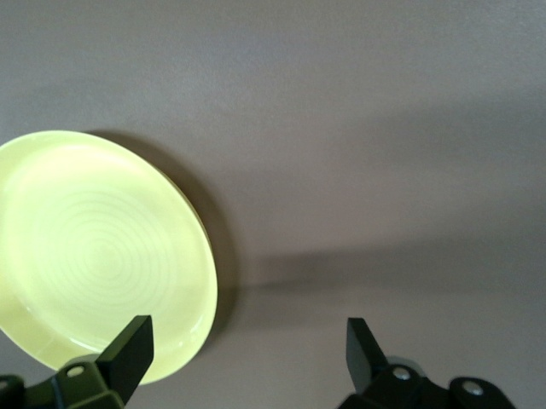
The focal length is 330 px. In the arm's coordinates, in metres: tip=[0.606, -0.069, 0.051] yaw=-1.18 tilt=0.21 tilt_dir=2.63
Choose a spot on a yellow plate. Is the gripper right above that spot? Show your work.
Yellow plate: pixel (97, 256)
Going straight down, the gripper lands at: (271, 277)
Gap right in the image ≈ -0.122 m
Gap up in the image ≈ 0.009 m
Image right, in the arm's axes = (cos(yaw), sin(yaw)) = (cos(-1.18), sin(-1.18)) = (0.381, -0.925)
Image up, in the arm's axes = (-sin(yaw), cos(yaw)) = (0.925, 0.381)
Move = gap right × image right + gap up × image up = -0.122 × (0.381, -0.925) + 0.009 × (0.925, 0.381) = (-0.038, 0.116) m
Goal = tip + move = (0.606, -0.069) + (-0.038, 0.116) = (0.568, 0.047) m
Distance to move = √((-0.038)² + 0.116²) = 0.122 m
Lined up (within 0.02 m)? 0.122 ≥ 0.02, so no
